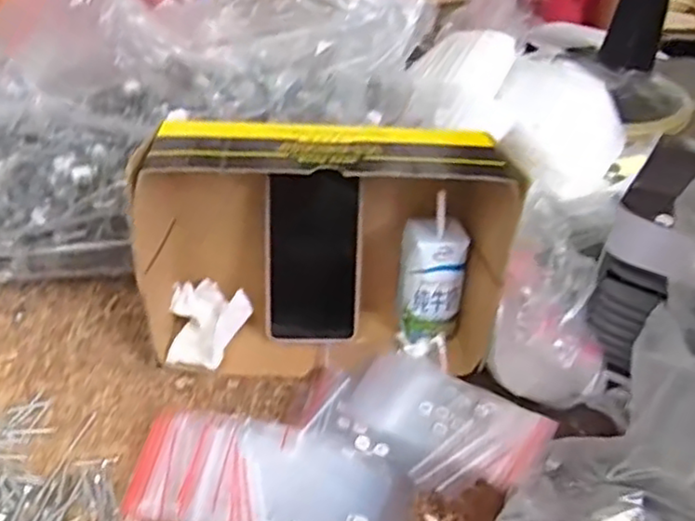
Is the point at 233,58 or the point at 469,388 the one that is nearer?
the point at 469,388

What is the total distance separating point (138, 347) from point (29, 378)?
0.289ft

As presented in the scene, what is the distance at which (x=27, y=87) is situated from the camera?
561mm

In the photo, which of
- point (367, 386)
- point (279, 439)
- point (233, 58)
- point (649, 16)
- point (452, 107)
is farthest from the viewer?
point (649, 16)

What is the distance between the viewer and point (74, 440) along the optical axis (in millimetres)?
488

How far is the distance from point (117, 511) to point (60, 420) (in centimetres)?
10.3

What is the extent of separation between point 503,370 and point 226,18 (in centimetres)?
38.6

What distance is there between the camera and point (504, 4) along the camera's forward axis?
1.084 meters

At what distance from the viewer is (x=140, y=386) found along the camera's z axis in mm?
536

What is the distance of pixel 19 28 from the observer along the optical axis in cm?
55.6

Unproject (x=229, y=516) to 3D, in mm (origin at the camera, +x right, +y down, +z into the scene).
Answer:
(-77, 167, 432)

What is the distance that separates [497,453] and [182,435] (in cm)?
23.0

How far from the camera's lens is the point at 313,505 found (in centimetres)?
45.4

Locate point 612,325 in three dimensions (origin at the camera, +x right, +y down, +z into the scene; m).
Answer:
(0.219, 0.053, 0.554)

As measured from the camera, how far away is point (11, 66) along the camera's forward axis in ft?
1.831

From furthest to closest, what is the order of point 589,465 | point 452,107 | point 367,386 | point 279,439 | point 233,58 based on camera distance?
point 452,107, point 233,58, point 367,386, point 279,439, point 589,465

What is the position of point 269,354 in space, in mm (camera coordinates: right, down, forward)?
(-68, 82, 571)

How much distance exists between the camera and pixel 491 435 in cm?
50.9

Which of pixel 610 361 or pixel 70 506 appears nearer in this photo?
pixel 70 506

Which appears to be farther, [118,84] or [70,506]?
[118,84]

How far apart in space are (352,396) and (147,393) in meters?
0.165

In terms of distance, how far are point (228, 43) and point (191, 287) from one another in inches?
8.86

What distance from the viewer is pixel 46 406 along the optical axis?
0.512 metres
